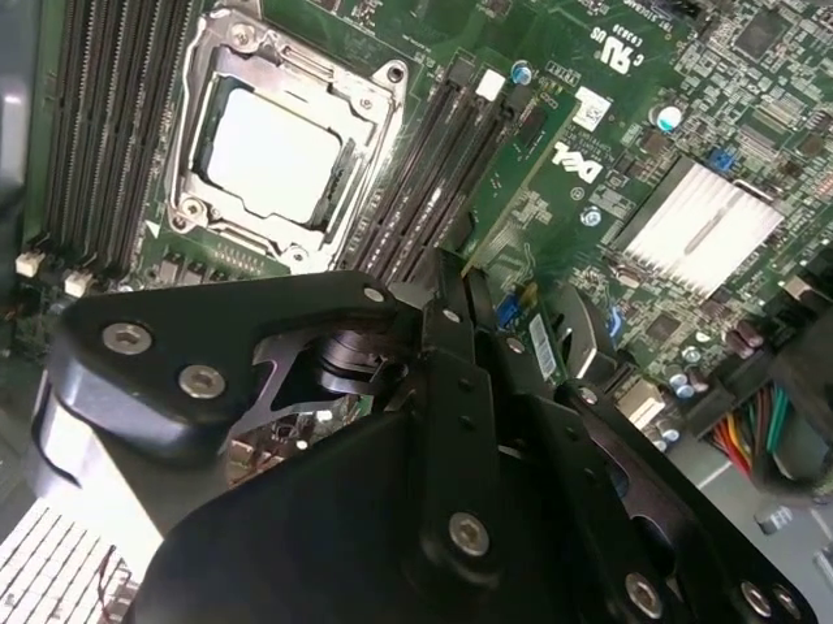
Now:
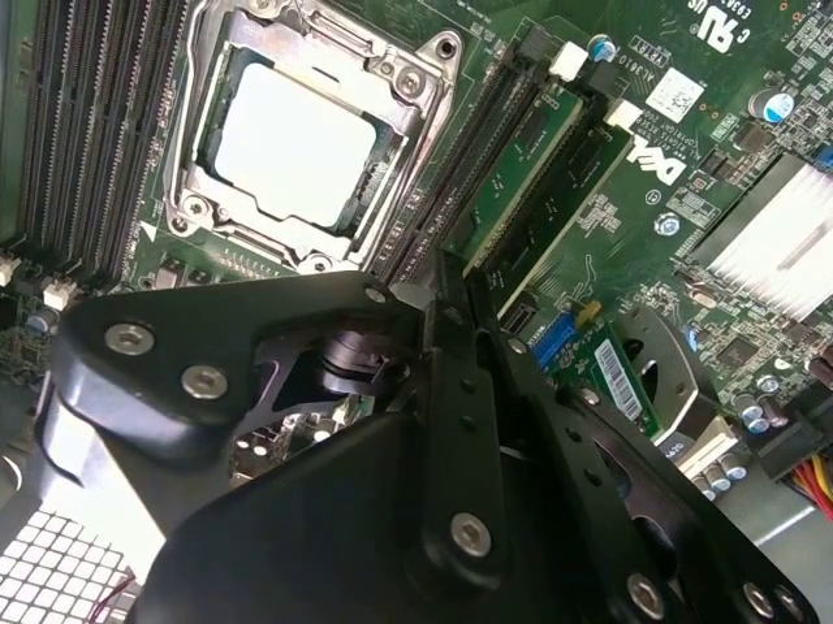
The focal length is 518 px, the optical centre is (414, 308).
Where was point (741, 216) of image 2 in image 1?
[650, 208]
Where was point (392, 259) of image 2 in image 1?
[359, 249]
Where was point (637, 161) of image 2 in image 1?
[561, 163]
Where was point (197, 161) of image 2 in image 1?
[192, 169]
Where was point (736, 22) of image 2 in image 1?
[631, 49]
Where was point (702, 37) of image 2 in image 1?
[604, 61]
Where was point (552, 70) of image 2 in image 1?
[478, 92]
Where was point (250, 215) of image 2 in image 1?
[238, 214]
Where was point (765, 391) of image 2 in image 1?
[690, 362]
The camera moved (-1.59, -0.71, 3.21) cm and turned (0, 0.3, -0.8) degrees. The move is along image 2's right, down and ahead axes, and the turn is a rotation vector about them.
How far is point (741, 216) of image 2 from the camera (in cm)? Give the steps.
Same point in image 1: (650, 208)
Lens distortion: small
Without the rotation = (650, 208) rotated by (0, -0.3, 0.8) degrees = (648, 212)
Shift in x = 648 - 741 = -93 px
Pixels from centre = 648 - 414 = 234 px
Depth = (focal length · move right - pixels from centre · move ahead) / shift = (518 · (-1.59) - 234 · 3.21) / (-93) = (-823.62 - 751.14) / (-93) = -1574.76 / (-93) = 16.9 cm
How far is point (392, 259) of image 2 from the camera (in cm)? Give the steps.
Same point in image 1: (359, 249)
Lens distortion: small
Without the rotation = (359, 249) rotated by (0, -0.3, 0.8) degrees = (357, 248)
Shift in x = 357 - 392 = -35 px
Pixels from centre = 357 - 414 = -57 px
Depth = (focal length · move right - pixels from centre · move ahead) / shift = (518 · (-1.59) - (-57) · 3.21) / (-35) = (-823.62 - (-182.97)) / (-35) = -640.65 / (-35) = 18.3 cm
